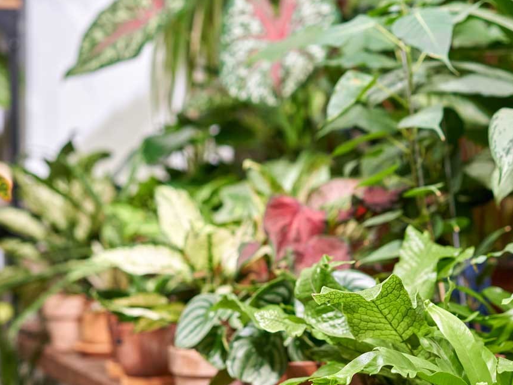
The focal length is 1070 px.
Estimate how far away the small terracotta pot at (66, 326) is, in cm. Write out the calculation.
Edge pixels: (63, 293), (63, 352)
True span: about 14.0 cm
Span in pixels = 352 - 293 = 59 px
Distance = focal length * true span / span in pixels = 1070 * 14.0 / 59 = 253.9 cm
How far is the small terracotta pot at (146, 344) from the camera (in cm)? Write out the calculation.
Edge pixels: (111, 334), (174, 334)
True span: about 12.0 cm
Span in pixels = 174 - 111 = 63 px
Distance = focal length * true span / span in pixels = 1070 * 12.0 / 63 = 203.8 cm
